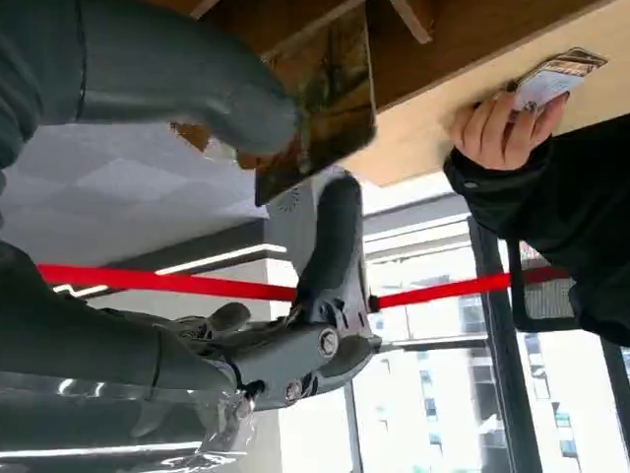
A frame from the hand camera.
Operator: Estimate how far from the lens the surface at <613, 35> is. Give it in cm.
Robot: about 36.9 cm
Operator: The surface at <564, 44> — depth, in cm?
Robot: about 37.0 cm
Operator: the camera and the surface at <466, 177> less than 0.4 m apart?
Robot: no
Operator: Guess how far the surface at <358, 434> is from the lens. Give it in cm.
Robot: about 394.1 cm
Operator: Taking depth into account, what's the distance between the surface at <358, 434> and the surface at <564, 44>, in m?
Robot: about 4.094 m
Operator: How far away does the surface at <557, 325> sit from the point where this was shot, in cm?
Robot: about 97.6 cm
